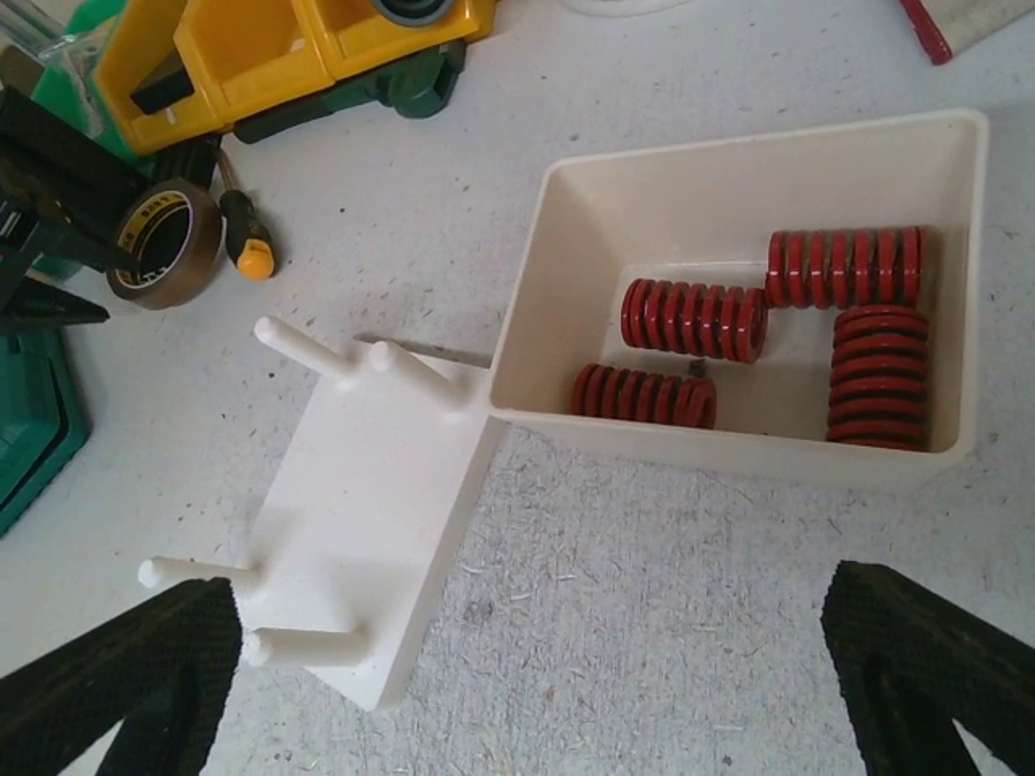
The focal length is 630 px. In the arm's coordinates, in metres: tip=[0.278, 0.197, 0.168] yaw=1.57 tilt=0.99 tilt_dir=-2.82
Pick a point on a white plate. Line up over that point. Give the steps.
White plate: pixel (380, 518)
Where the gripper would land: (720, 650)
Offset right in the picture ≈ -0.148 m
Offset up in the picture ≈ 0.061 m
Picture right, in the arm's axes = (cos(yaw), sin(yaw)) = (cos(1.57), sin(1.57)) = (0.001, 1.000)
Picture up, in the arm's axes = (-sin(yaw), cos(yaw)) = (-1.000, 0.001)
Move = offset right × picture right + offset up × picture up = -0.148 × (0.001, 1.000) + 0.061 × (-1.000, 0.001) = (-0.061, -0.148) m
Target = tip + move = (0.278, 0.197) + (-0.061, -0.148) = (0.217, 0.049) m
Distance to move = √((-0.061)² + (-0.148)²) = 0.160 m
Already lined up (within 0.02 m)? 0.160 ≥ 0.02, so no
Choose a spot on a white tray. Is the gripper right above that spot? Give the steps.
White tray: pixel (728, 450)
Where the gripper would land: (720, 650)
Offset right in the picture ≈ 0.020 m
Offset up in the picture ≈ 0.054 m
Picture right, in the arm's axes = (cos(yaw), sin(yaw)) = (cos(1.57), sin(1.57)) = (0.001, 1.000)
Picture up, in the arm's axes = (-sin(yaw), cos(yaw)) = (-1.000, 0.001)
Move = offset right × picture right + offset up × picture up = 0.020 × (0.001, 1.000) + 0.054 × (-1.000, 0.001) = (-0.054, 0.020) m
Target = tip + move = (0.278, 0.197) + (-0.054, 0.020) = (0.224, 0.217) m
Distance to move = √((-0.054)² + 0.020²) = 0.058 m
Lined up (within 0.02 m)? 0.058 ≥ 0.02, so no
